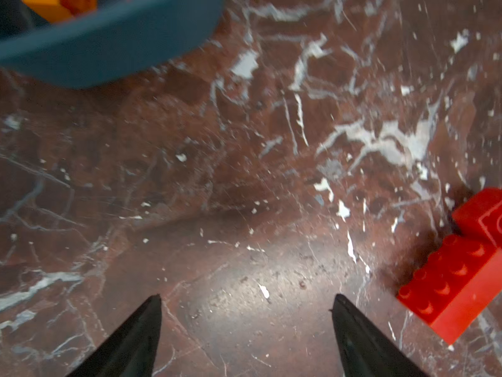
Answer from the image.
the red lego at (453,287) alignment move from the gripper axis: 13.7 centimetres to the right; 2.9 centimetres down.
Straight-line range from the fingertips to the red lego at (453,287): 14.3 centimetres.
